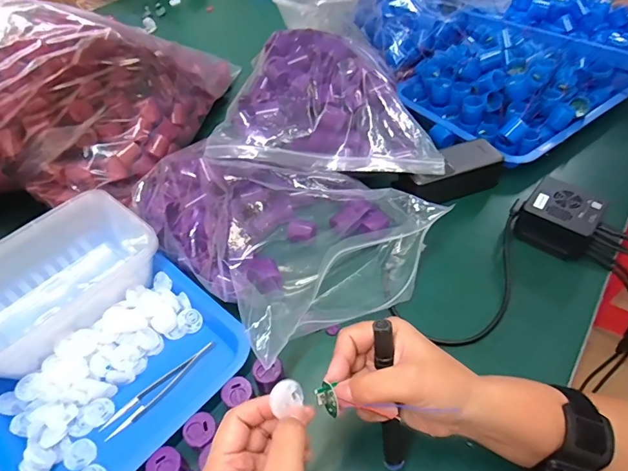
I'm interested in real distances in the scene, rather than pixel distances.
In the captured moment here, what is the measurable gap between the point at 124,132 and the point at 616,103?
2.431 feet

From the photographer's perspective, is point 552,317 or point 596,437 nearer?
point 596,437

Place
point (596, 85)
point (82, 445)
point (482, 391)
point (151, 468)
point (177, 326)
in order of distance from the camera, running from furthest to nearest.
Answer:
point (596, 85)
point (177, 326)
point (82, 445)
point (151, 468)
point (482, 391)

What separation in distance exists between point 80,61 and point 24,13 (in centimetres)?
10.3

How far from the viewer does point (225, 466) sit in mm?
270

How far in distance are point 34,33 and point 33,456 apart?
49.1 cm

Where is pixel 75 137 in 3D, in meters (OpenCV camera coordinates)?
(-0.301, -0.123, 0.543)

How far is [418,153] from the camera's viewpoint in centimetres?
53.1

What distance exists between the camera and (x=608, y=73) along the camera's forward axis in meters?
0.70

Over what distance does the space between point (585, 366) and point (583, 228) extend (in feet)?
3.35

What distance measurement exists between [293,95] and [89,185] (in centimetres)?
28.5

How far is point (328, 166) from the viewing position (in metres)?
0.54

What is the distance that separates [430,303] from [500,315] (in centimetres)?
7.4

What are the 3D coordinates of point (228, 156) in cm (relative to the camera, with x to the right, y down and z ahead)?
(-10.2, -9.4, 51.2)

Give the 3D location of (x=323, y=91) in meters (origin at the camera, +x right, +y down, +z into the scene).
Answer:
(0.012, -0.185, 0.554)

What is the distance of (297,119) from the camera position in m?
0.53

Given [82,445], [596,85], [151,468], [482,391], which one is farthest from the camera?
[596,85]

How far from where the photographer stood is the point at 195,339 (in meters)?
0.46

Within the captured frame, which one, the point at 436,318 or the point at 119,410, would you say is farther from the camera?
the point at 436,318

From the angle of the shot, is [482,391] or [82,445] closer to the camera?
[482,391]

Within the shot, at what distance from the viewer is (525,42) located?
27.44 inches

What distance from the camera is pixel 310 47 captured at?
59.8 centimetres

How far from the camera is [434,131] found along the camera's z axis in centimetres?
66.8
